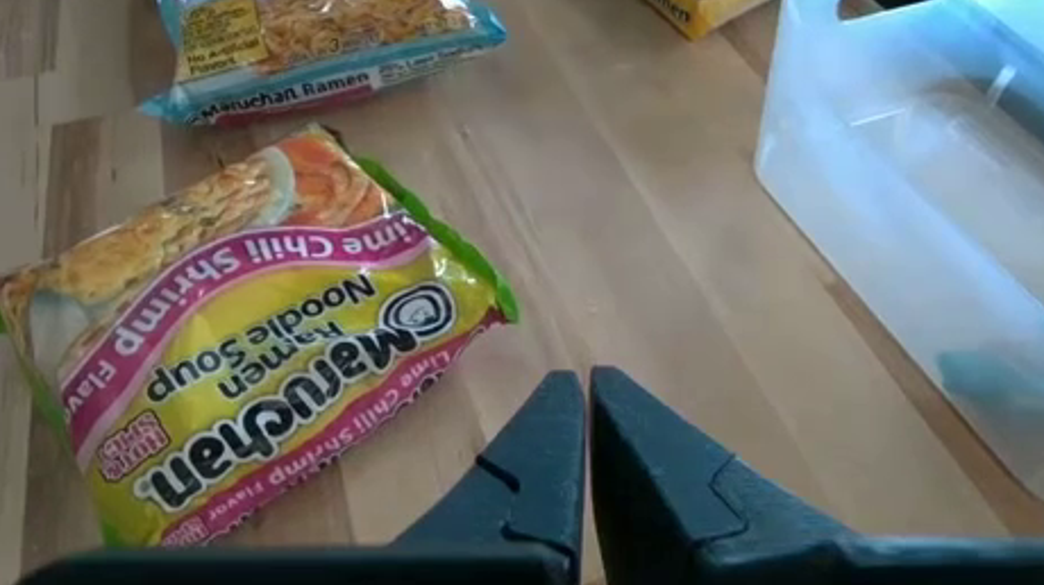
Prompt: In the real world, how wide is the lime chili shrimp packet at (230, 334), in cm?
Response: 12.5 cm

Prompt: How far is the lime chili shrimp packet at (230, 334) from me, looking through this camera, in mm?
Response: 210 mm

